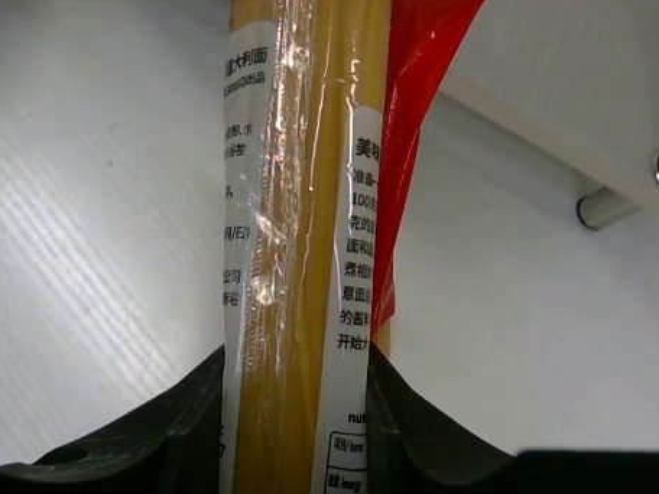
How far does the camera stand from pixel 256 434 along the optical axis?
0.339 feet

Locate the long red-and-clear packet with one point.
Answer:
(298, 184)

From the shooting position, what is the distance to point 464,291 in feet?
1.14

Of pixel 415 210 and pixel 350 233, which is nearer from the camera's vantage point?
pixel 350 233

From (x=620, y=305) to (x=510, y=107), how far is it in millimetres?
161

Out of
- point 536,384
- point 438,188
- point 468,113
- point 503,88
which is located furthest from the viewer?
point 468,113

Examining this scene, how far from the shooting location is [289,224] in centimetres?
11.1

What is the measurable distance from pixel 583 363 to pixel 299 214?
0.30 meters

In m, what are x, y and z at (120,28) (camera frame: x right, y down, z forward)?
(-0.124, -0.129, 0.340)

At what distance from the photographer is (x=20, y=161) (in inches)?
11.80

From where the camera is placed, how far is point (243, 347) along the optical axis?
0.354ft

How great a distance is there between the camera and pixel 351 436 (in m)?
0.10

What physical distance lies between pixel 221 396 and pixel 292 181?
0.04 metres

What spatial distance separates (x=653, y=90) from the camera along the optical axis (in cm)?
34.9

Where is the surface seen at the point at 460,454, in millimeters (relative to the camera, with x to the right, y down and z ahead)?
(18, 28, 75)

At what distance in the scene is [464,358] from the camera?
0.33 m

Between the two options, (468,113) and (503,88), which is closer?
(503,88)
